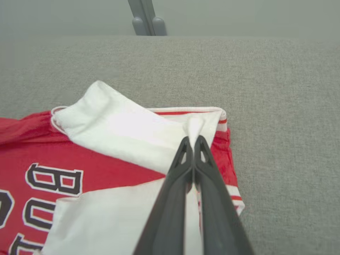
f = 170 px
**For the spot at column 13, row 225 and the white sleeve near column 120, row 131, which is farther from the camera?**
spot at column 13, row 225

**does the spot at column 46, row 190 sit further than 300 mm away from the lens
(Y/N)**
N

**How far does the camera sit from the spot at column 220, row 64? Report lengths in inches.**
9.3

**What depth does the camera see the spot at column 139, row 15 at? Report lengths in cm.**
56.7

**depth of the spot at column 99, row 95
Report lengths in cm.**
14.0

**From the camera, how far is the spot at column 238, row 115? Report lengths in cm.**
19.1

